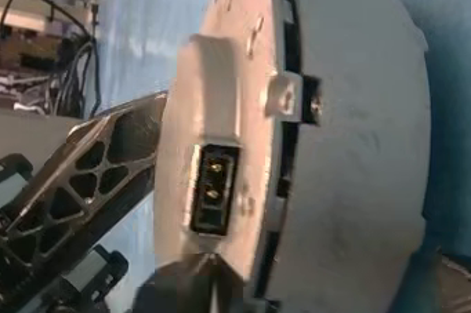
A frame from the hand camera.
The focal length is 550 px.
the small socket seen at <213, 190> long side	17 millimetres
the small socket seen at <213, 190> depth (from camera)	100 millimetres
